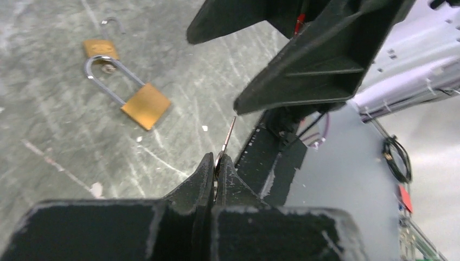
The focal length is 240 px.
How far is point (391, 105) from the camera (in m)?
0.677
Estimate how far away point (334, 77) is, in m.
0.155
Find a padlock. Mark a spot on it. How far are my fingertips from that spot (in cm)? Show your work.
Where the fingertips would meet: at (219, 159), depth: about 14.9 cm
Padlock: at (146, 106), depth: about 31.7 cm
Ahead = object depth - fingertip depth = 31.7 - 14.9 = 16.8 cm
Right of the fingertips: about -10.7 cm
Down from the fingertips: about -5.2 cm
Straight-line distance = sqrt(ahead^2 + right^2 + down^2) = sqrt(16.8^2 + (-10.7)^2 + (-5.2)^2) = 20.6 cm
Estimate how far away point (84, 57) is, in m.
0.309
